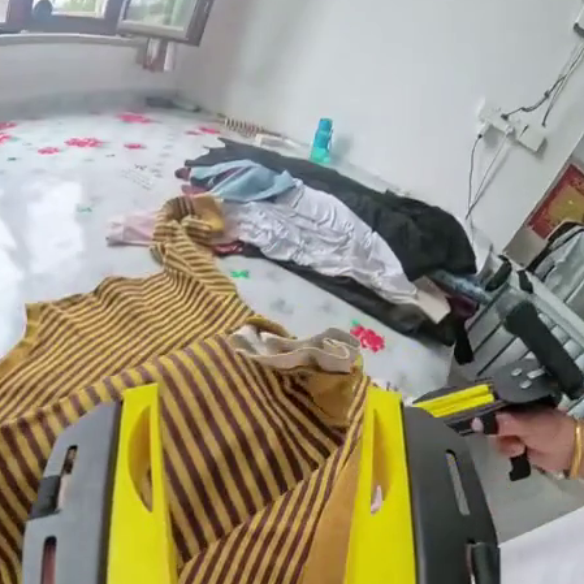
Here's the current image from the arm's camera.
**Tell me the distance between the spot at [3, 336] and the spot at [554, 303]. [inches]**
I'd say 92.0 in.

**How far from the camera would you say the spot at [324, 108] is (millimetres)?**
About 1938 mm from the camera.

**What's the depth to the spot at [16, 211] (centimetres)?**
Close to 72.3 cm.

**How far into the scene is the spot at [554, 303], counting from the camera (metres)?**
Somewhere near 1.791 m.

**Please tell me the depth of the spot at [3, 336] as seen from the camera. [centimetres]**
44.3 cm, roughly.

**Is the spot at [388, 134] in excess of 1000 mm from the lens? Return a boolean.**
True

